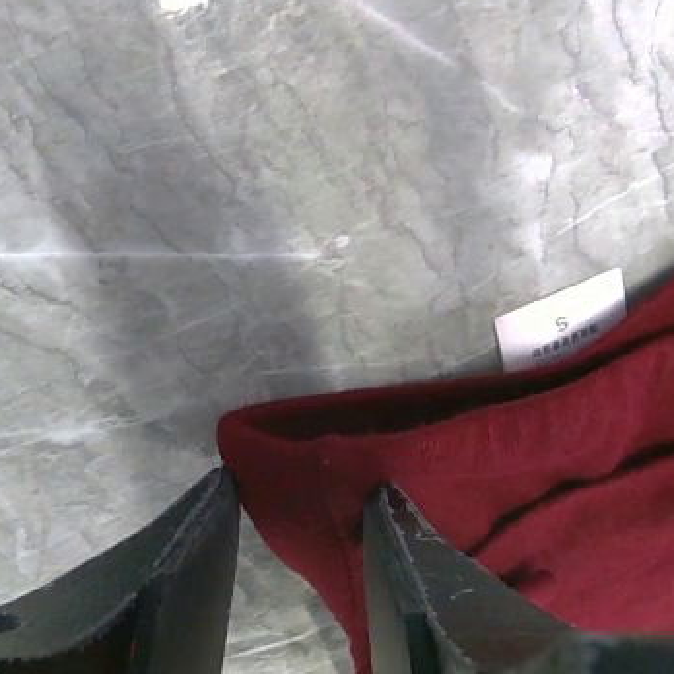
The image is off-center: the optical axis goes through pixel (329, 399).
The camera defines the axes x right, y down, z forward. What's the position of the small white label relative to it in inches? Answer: (1.9, -0.6, 6.5)
